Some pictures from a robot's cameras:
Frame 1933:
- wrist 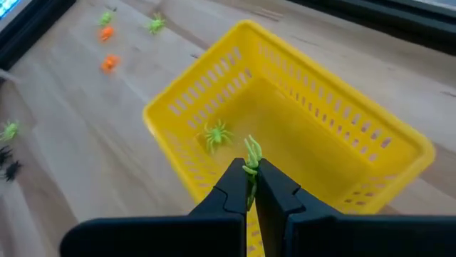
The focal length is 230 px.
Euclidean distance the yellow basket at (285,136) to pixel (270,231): 12.4 centimetres
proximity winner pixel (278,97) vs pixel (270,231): pixel (270,231)
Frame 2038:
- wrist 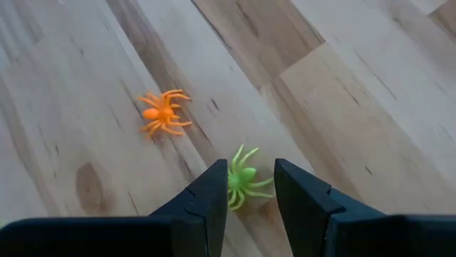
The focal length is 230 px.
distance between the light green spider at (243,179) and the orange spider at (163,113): 5.6 centimetres
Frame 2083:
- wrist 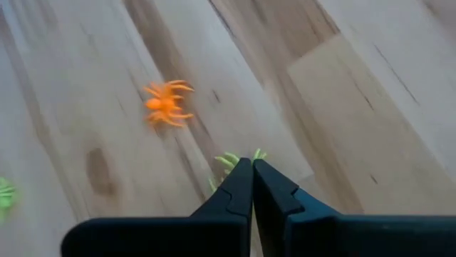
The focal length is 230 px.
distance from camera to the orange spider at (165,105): 12.6 centimetres
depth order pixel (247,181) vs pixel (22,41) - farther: pixel (22,41)
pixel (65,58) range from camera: 15.1 centimetres
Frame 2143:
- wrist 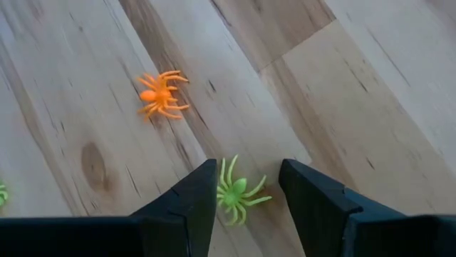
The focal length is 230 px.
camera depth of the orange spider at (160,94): 10.1 centimetres
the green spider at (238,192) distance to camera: 9.5 centimetres
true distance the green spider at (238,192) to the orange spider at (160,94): 5.4 centimetres
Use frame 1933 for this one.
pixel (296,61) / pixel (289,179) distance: 9.9 centimetres
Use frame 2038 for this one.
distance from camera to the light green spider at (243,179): 11.5 centimetres
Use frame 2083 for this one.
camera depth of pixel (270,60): 11.3 centimetres
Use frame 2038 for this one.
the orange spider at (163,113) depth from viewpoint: 12.7 centimetres
